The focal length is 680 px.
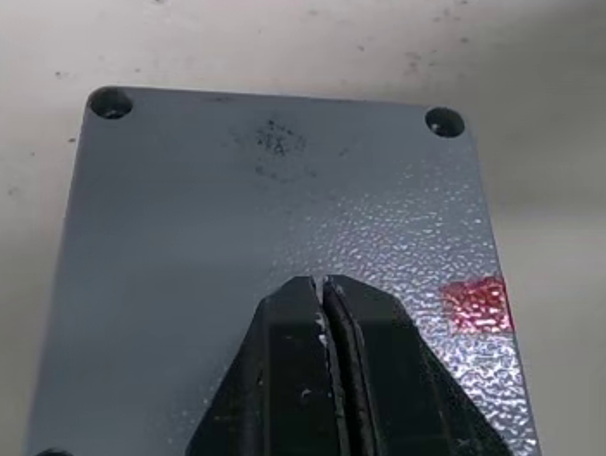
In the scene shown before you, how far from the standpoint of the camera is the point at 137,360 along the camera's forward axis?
0.311 ft

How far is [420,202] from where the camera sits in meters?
0.117

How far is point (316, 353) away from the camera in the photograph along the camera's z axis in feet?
0.248

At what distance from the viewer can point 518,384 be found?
0.099 meters

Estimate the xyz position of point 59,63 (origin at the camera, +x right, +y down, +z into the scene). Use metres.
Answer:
(-0.070, -0.048, 0.193)

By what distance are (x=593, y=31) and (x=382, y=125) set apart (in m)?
0.146

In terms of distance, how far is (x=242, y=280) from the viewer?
10.4cm

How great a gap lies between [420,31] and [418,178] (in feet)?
0.384

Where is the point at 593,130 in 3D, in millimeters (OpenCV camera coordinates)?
(86, -29, 207)

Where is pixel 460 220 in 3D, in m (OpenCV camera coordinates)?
(0.026, -0.001, 0.116)

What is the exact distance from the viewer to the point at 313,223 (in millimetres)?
112

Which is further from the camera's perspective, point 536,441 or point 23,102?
point 23,102

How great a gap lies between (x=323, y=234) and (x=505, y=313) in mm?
31

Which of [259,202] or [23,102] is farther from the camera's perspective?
[23,102]

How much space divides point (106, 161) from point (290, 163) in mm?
32

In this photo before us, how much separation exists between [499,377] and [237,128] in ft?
0.197

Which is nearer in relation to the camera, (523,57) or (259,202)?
(259,202)

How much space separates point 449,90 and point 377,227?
10.9 centimetres

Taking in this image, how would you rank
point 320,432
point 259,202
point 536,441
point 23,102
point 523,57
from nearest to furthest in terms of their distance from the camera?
point 320,432
point 536,441
point 259,202
point 23,102
point 523,57

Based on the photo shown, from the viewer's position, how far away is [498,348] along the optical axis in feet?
0.338

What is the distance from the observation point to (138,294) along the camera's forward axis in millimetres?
101

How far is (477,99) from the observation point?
0.208 m

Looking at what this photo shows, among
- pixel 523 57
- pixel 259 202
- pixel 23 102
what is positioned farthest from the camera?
pixel 523 57
